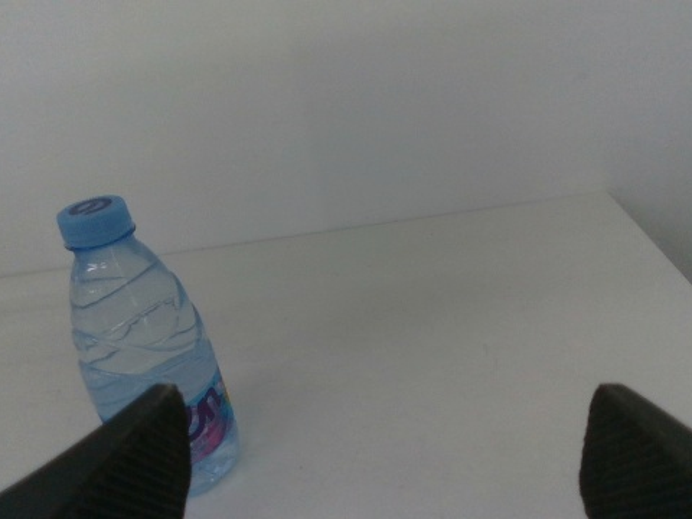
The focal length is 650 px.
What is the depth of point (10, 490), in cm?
8.2
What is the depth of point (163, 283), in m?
0.322
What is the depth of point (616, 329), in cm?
43.0
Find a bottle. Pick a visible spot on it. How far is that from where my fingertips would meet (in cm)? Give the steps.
Where the fingertips would meet: at (382, 439), depth ≈ 11.9 cm
Bottle: at (142, 343), depth ≈ 31.5 cm
Ahead = object depth − fingertip depth = 31.5 − 11.9 = 19.6 cm
Right of the fingertips ≈ -10.4 cm
Down from the fingertips ≈ 0.7 cm
Total distance = √(ahead² + right² + down²) = √(19.6² + (-10.4)² + 0.7²) = 22.2 cm
